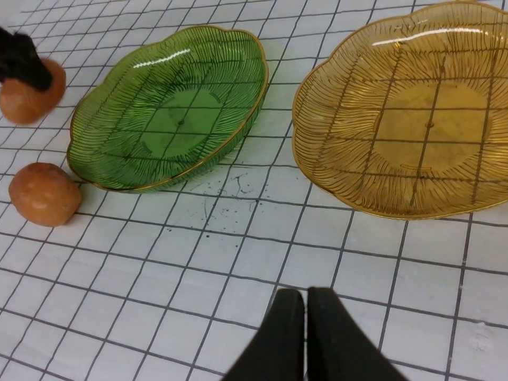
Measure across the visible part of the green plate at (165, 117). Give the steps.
Physical size ≈ 24.6 cm
Edge pixels: (66, 155), (267, 68)
Size in the image = √((267 - 66)² + (155 - 68)²) = 219 px
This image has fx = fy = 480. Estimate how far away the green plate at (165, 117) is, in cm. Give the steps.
Distance = focal length · physical size / size in the image = 480 · 24.6 / 219 = 53.9 cm
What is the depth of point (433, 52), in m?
0.49
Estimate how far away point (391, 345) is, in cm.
34.4
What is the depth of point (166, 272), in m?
0.45
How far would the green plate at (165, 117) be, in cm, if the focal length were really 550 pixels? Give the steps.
Distance = focal length · physical size / size in the image = 550 · 24.6 / 219 = 61.8 cm
